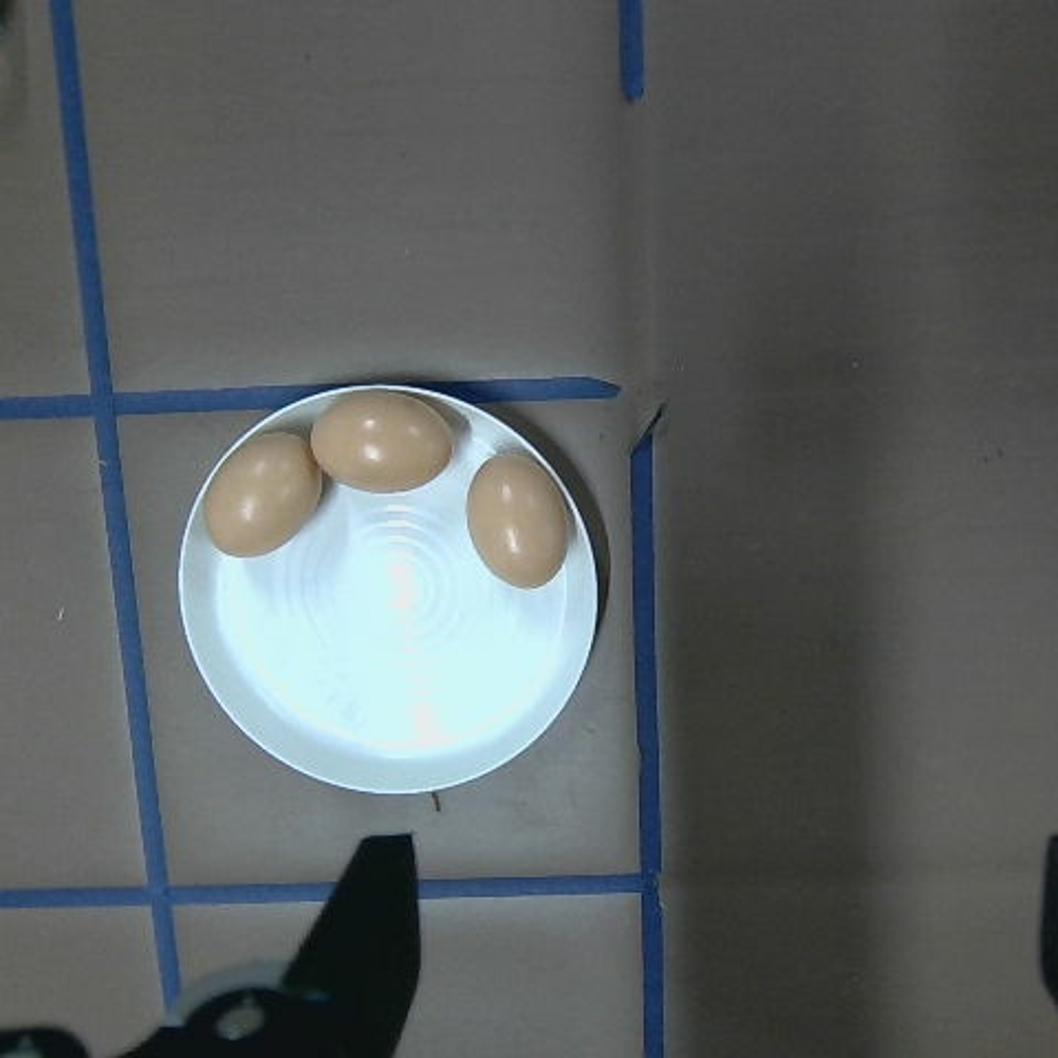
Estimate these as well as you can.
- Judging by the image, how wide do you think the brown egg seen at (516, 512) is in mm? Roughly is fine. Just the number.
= 42
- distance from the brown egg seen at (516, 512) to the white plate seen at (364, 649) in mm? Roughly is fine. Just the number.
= 106
